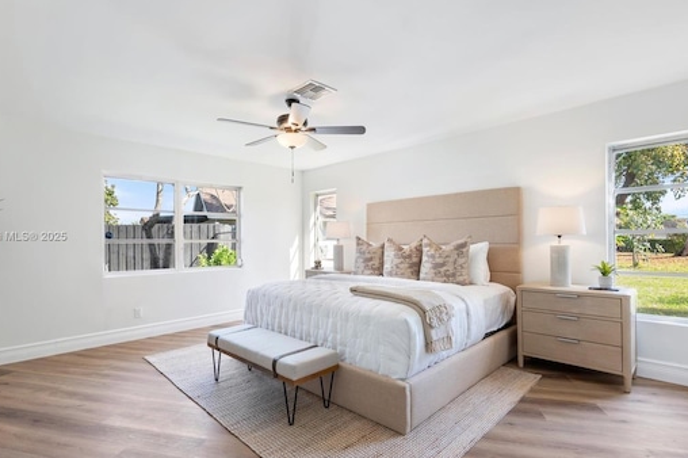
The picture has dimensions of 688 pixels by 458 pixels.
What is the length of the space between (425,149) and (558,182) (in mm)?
1578

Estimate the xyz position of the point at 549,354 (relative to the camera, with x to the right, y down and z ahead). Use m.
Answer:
(1.76, 1.09, 3.08)

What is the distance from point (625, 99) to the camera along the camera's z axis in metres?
3.27

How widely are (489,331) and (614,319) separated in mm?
898

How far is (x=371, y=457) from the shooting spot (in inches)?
74.2

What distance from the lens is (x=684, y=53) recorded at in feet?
8.49

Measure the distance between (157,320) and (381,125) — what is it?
3.67 metres

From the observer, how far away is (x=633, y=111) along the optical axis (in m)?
3.24

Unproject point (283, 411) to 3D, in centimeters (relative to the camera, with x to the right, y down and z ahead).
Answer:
(-43, 128, 240)

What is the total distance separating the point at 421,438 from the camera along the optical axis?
2.08 metres

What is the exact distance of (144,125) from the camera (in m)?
3.73

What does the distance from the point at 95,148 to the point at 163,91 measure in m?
1.69

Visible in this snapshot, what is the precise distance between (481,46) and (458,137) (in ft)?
6.55

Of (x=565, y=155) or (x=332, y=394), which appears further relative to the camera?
(x=565, y=155)

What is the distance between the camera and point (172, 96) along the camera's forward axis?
3.03 m

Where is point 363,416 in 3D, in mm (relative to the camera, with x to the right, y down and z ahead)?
(126, 1258, 2314)

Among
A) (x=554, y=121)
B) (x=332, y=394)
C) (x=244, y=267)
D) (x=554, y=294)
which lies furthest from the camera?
(x=244, y=267)

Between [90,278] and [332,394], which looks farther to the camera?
[90,278]

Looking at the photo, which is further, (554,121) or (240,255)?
(240,255)

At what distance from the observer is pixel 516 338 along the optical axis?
11.4 ft

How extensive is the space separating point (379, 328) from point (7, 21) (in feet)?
9.43

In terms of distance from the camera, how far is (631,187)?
335 centimetres

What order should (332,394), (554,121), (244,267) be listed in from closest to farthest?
(332,394)
(554,121)
(244,267)
